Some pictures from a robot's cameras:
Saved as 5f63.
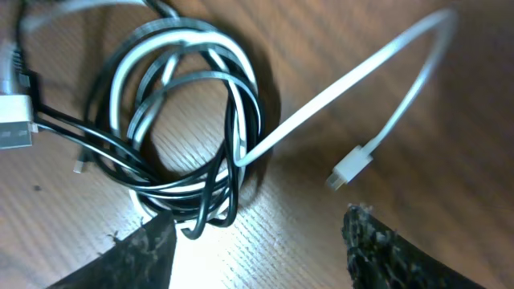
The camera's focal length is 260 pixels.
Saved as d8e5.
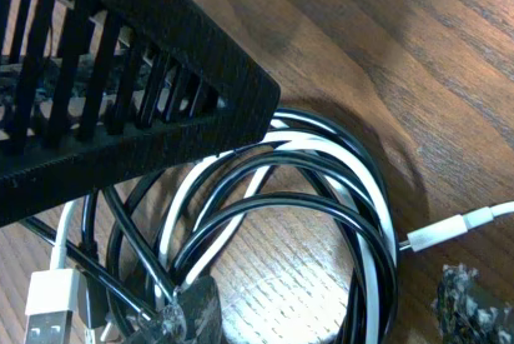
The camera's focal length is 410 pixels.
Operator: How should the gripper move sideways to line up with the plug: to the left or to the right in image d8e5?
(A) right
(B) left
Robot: (B) left
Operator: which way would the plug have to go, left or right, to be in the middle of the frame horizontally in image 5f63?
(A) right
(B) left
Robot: (B) left
